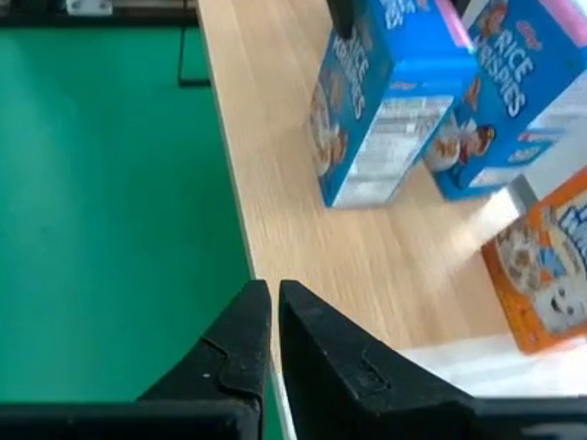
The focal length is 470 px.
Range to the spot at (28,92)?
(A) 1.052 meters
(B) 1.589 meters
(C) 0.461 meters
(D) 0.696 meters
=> C
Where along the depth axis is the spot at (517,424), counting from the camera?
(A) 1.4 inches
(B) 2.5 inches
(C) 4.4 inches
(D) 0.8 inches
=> A
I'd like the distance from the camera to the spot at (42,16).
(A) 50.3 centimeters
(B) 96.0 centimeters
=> A
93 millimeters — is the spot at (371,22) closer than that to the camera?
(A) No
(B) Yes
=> A
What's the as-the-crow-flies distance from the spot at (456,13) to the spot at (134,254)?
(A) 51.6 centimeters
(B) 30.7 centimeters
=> B
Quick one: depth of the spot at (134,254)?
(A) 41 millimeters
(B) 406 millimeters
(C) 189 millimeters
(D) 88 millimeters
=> B
